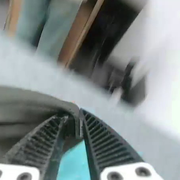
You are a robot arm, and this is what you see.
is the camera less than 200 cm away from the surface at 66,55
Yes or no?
yes

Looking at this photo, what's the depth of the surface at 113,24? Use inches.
61.6

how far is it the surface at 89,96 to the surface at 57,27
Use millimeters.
582

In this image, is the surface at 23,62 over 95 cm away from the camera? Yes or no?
no

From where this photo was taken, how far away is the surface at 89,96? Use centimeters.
55.9

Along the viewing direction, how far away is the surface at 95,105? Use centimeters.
54.9

